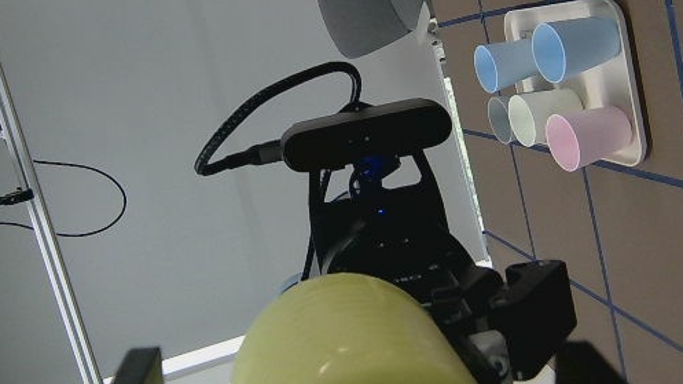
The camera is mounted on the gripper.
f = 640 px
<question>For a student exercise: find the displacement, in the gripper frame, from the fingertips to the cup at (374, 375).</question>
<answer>right 5 mm / down 3 mm / back 2 mm</answer>
